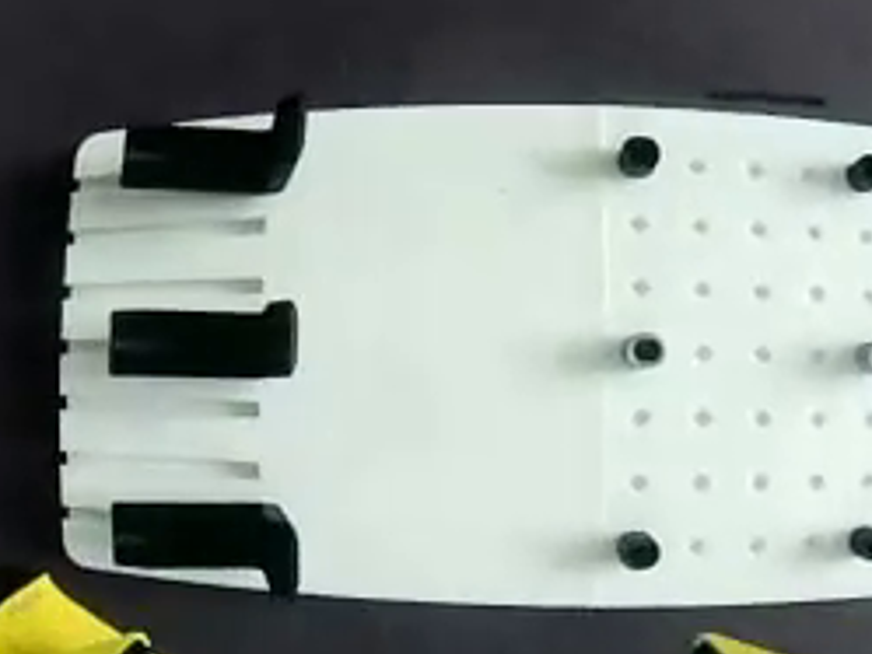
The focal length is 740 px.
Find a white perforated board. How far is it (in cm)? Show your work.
Location: (460, 449)
Endpoints: (490, 110), (490, 603)
Apparent size = 603 − 110 = 493 px
Real size ≈ 15.8 cm
Distance from the camera = focal length × real size / apparent size = 740 × 15.8 / 493 = 23.7 cm
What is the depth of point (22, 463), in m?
0.253
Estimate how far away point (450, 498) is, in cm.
22.8
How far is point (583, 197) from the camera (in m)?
0.224
